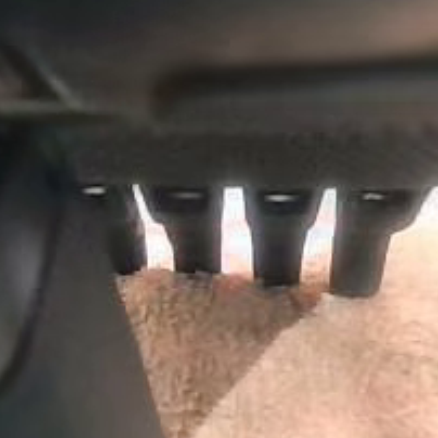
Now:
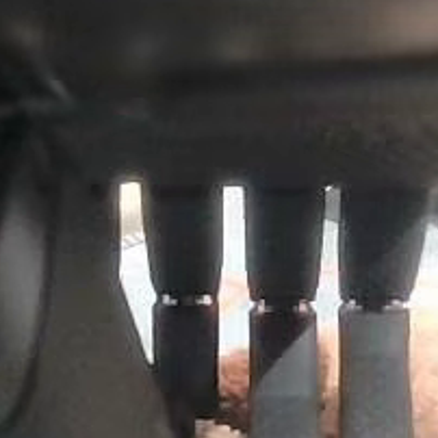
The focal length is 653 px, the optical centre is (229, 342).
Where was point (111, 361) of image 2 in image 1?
on the gripper
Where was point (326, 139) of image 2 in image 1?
on the gripper
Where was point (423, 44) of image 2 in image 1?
on the gripper
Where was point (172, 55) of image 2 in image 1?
on the gripper
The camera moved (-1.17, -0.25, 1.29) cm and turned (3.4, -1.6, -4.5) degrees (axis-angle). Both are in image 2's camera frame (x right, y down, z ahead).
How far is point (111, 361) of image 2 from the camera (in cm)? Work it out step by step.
In image 1: it moves with the camera, so can't triangulate
Depth by eye: about 6.6 cm
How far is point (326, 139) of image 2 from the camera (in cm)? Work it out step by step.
In image 1: it moves with the camera, so can't triangulate
Depth by eye: about 6.5 cm
